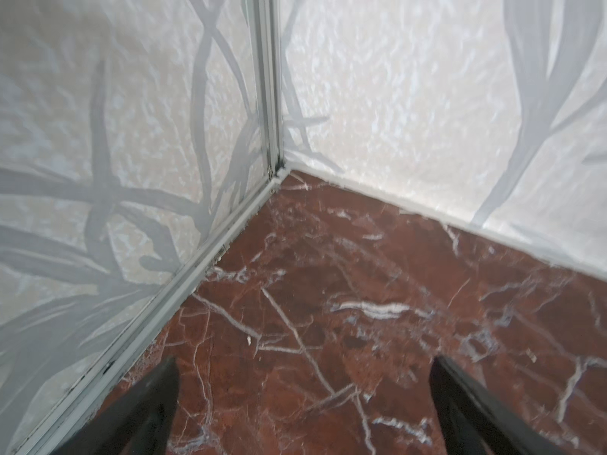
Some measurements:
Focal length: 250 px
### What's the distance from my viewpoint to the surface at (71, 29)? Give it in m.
The camera is 0.202m from the surface at (71, 29).

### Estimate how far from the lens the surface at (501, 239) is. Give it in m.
It's roughly 0.402m from the lens.

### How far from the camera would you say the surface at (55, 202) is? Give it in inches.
Somewhere near 9.1in.

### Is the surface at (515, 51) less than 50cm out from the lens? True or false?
True.

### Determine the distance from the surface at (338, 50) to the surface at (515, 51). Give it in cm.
Roughly 21.3cm in a straight line.

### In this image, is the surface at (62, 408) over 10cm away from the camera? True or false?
True.

